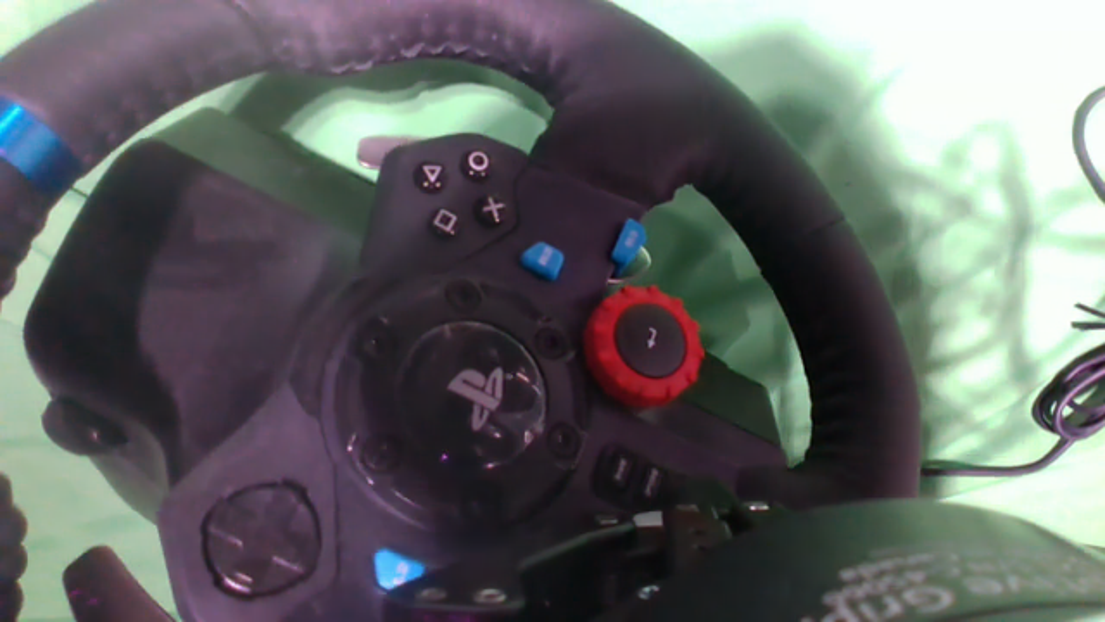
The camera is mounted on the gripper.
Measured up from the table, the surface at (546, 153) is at 0.108 m.
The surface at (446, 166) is 0.123 m above the table.
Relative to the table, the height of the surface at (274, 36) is 0.121 m.
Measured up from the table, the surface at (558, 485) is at 0.171 m.
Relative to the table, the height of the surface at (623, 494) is 0.168 m.
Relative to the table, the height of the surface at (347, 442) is 0.181 m.
